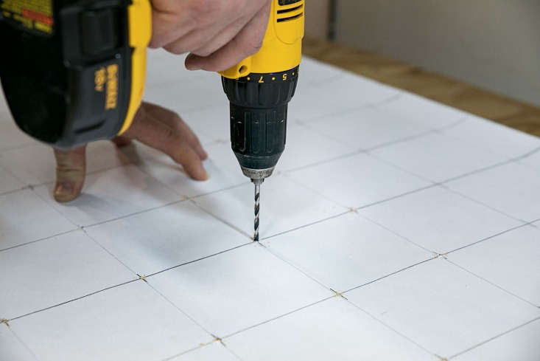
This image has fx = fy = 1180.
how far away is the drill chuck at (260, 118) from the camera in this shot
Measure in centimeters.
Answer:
83.3 cm
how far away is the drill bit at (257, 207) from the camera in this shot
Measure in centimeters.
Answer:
90.2 cm
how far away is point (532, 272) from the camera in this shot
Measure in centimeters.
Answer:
88.3 cm
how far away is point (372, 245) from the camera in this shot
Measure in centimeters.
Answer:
91.5 cm
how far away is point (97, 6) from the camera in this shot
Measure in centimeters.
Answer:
66.9 cm
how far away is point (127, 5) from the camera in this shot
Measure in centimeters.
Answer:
68.3 cm
